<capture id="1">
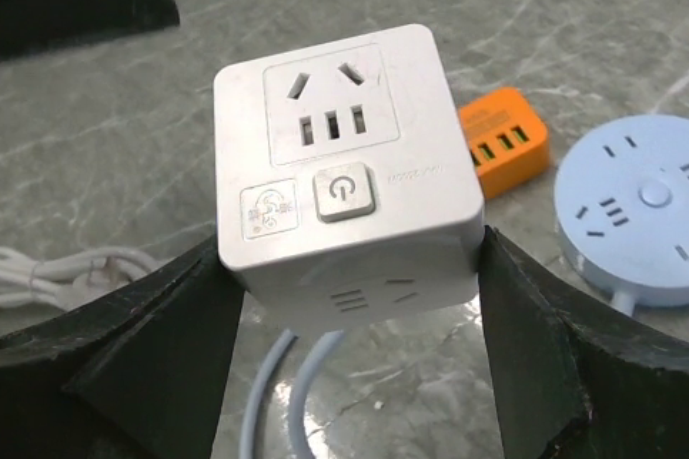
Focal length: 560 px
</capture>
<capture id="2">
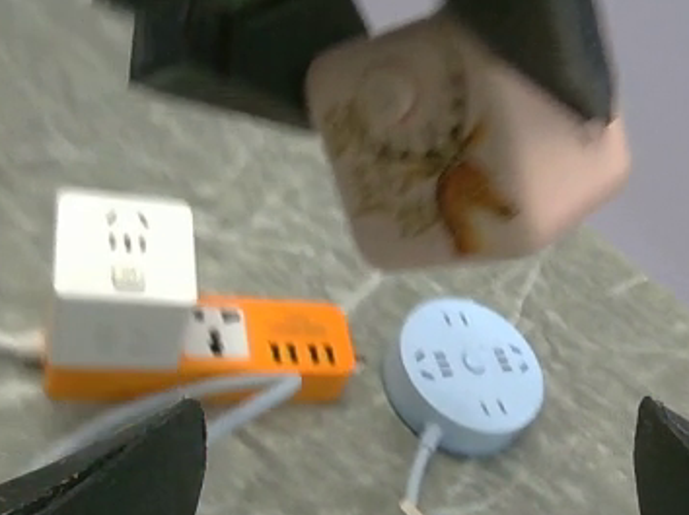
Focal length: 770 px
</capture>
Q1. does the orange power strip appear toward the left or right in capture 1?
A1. right

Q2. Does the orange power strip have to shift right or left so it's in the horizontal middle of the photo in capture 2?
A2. right

